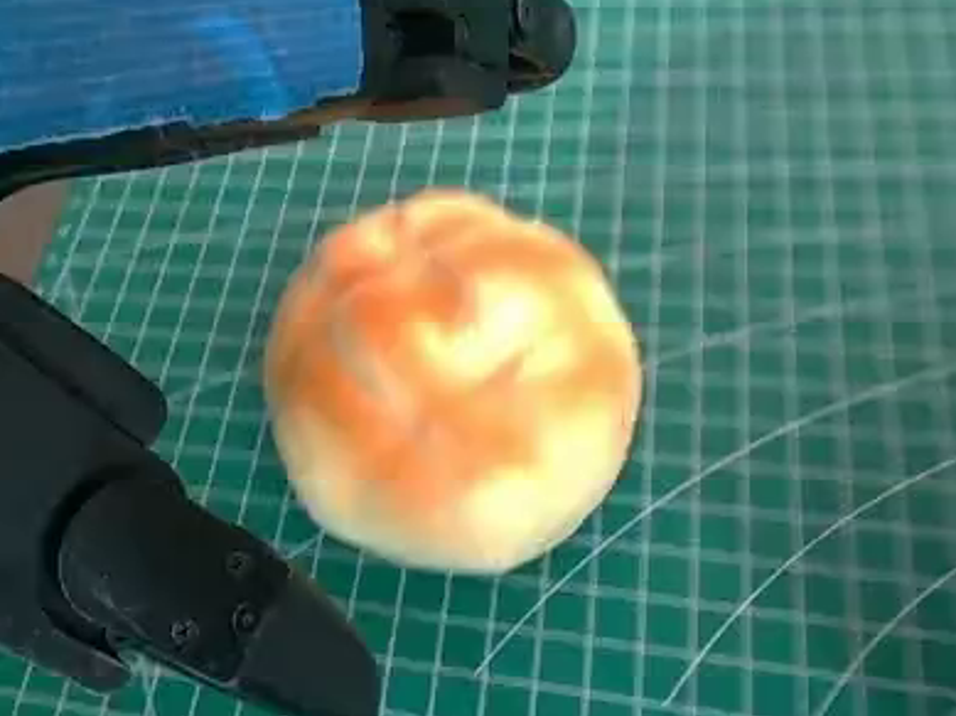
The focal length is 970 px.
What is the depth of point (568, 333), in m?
0.179
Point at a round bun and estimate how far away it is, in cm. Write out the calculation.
Location: (455, 375)
Endpoints: (279, 306), (623, 464)
Size in the image = √((623 - 279)² + (464 - 306)²) = 379 px
Physical size ≈ 7.3 cm
Depth = focal length × physical size / size in the image = 970 × 7.3 / 379 = 18.7 cm
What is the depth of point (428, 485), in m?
0.169
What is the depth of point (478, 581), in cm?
19.7
